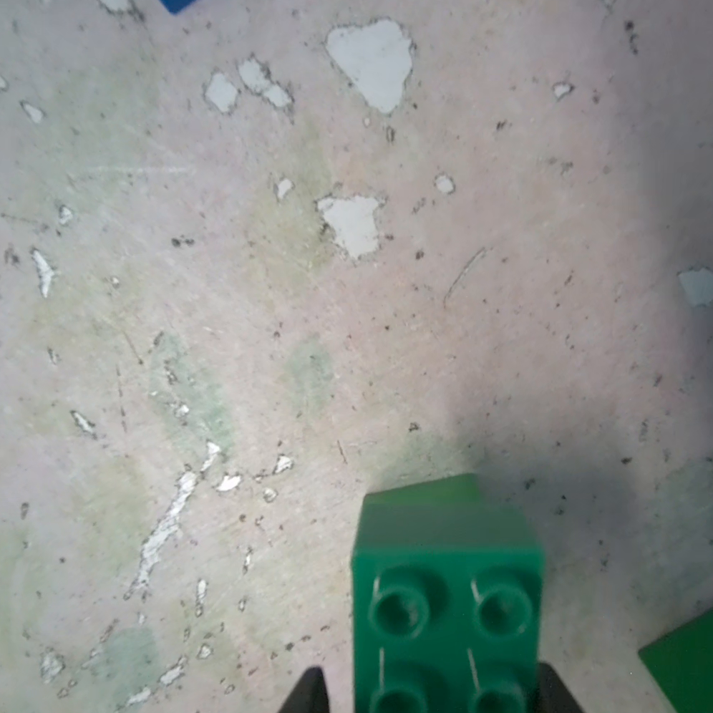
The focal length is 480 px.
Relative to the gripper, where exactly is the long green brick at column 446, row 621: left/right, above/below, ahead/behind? Seen from the gripper's frame, the fingertips reach the long green brick at column 446, row 621 by moving 5 mm right, 23 mm up and 6 mm back.
